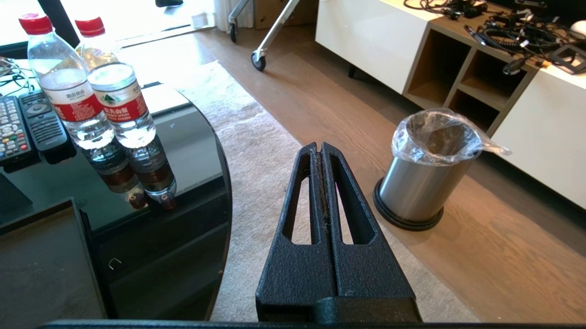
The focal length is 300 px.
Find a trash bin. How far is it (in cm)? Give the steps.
Position in the image: (440, 142)
Opposite edges: (378, 211), (471, 122)
Size in pixels = √((471 − 378)² + (211 − 122)²) = 129 px
Actual size ≈ 38.0 cm
Depth = focal length × actual size / size in pixels = 300 × 38.0 / 129 = 88.4 cm
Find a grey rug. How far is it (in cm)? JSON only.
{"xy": [261, 146], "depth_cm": 118.0}
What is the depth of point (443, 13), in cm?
108.9
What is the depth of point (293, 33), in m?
1.906
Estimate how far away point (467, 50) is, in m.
1.244
